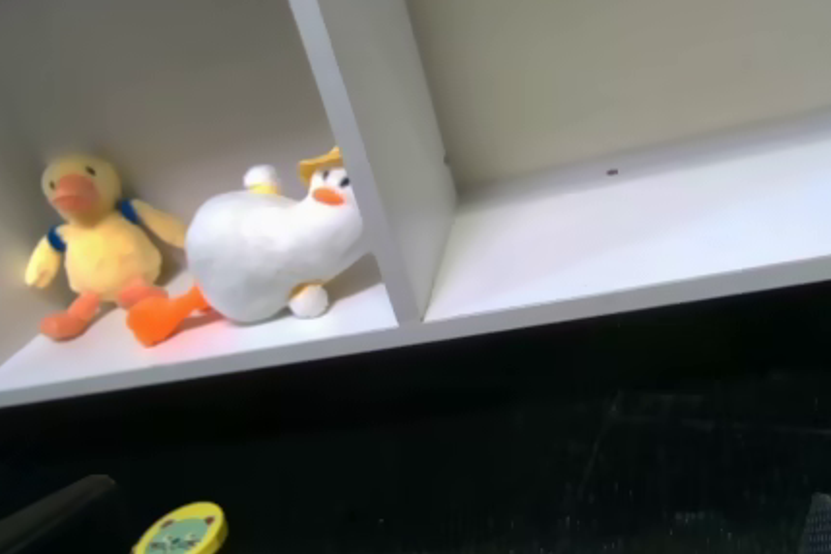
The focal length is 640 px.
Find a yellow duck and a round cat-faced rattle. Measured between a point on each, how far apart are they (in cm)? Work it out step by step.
Yellow duck: pixel (111, 252), depth ≈ 45.0 cm
Round cat-faced rattle: pixel (181, 543), depth ≈ 33.6 cm
Difference across the image ≈ 18.9 cm
Depth difference = 45.0 − 33.6 = 11.4 cm
Straight-line distance = √(difference across the image² + depth difference²) = √(18.9² + 11.4²) = 22.1 cm
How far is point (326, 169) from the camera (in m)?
0.35
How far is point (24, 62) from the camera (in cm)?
44.8
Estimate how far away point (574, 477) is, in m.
0.32
